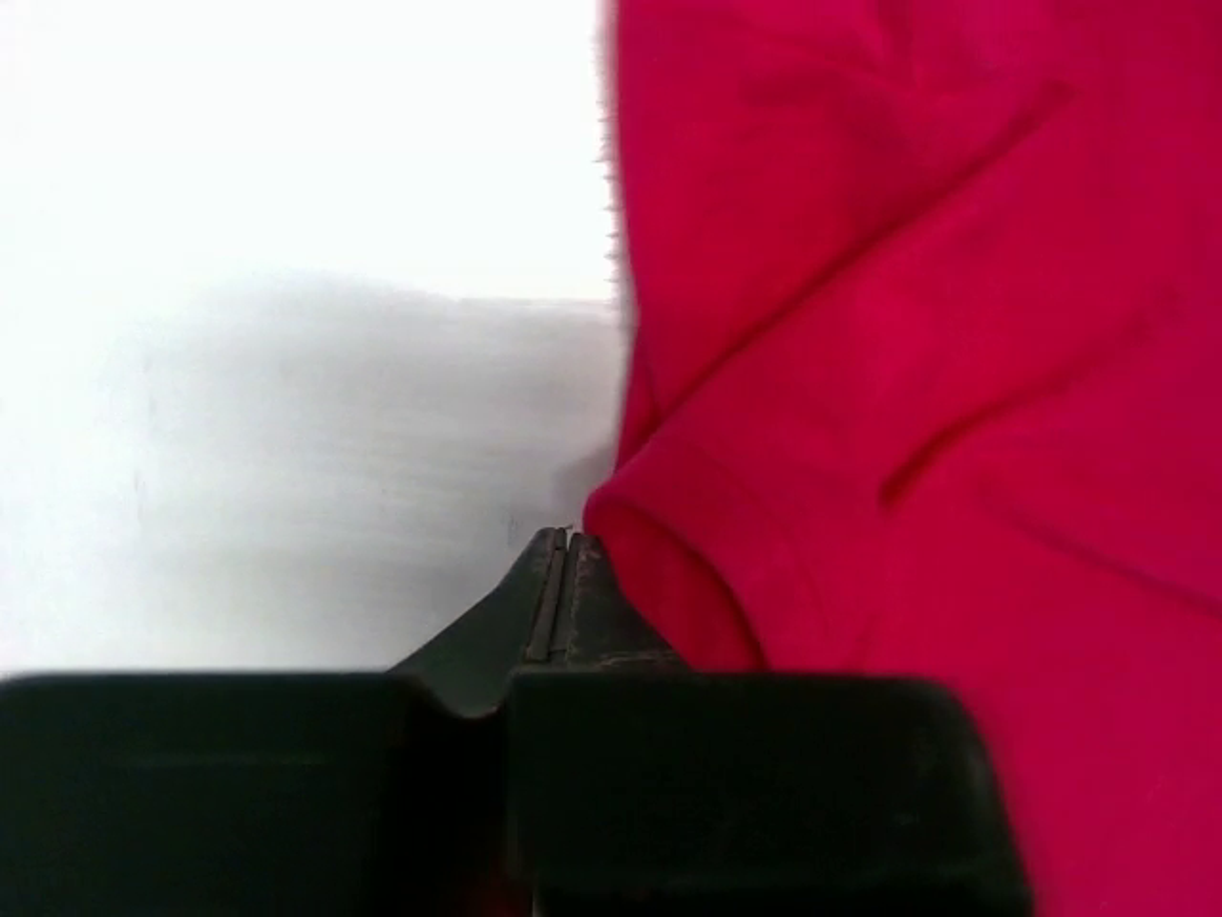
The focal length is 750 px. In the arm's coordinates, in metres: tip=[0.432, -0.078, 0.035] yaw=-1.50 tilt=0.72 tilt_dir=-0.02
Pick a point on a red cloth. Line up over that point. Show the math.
Red cloth: at (923, 447)
Going straight down, the gripper lands at: (566, 524)
Offset right in the picture ≈ 0.076 m
Offset up in the picture ≈ 0.018 m
Picture right, in the arm's axes = (cos(yaw), sin(yaw)) = (cos(-1.50), sin(-1.50)) = (0.071, -0.997)
Picture up, in the arm's axes = (-sin(yaw), cos(yaw)) = (0.997, 0.071)
Move = offset right · picture right + offset up · picture up = 0.076 · (0.071, -0.997) + 0.018 · (0.997, 0.071) = (0.023, -0.074) m
Target = tip + move = (0.432, -0.078) + (0.023, -0.074) = (0.455, -0.152) m
Distance to move = √(0.023² + (-0.074)²) = 0.077 m
Lined up to begin with (within 0.02 m)? 0.077 ≥ 0.02, so no
